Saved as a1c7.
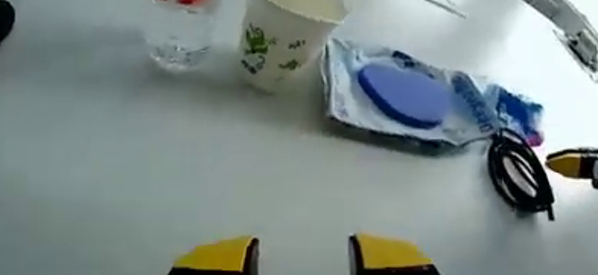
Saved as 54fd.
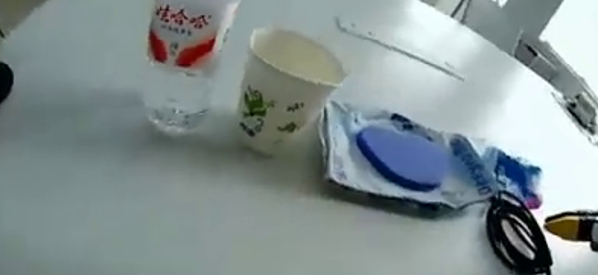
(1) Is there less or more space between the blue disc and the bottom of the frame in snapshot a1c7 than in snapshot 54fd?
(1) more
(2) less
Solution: (1) more
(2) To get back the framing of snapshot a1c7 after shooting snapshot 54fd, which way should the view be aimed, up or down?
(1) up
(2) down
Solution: (2) down
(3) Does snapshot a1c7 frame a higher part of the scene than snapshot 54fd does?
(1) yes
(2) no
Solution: (2) no
